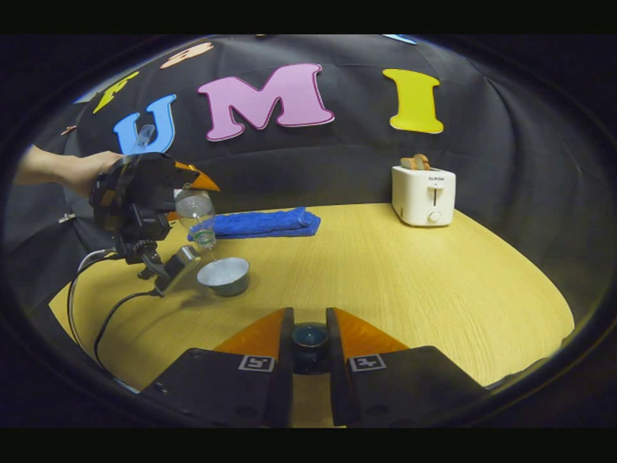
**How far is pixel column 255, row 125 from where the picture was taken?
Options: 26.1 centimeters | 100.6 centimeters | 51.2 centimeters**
51.2 centimeters

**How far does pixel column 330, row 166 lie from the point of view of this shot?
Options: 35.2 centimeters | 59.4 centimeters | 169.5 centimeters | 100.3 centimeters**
59.4 centimeters

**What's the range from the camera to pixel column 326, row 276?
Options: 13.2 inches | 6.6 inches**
13.2 inches

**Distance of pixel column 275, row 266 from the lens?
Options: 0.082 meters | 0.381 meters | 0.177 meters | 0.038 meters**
0.381 meters

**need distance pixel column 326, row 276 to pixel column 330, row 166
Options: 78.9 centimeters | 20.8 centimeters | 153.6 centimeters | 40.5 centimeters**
40.5 centimeters

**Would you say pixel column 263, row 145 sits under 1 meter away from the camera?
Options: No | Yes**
Yes

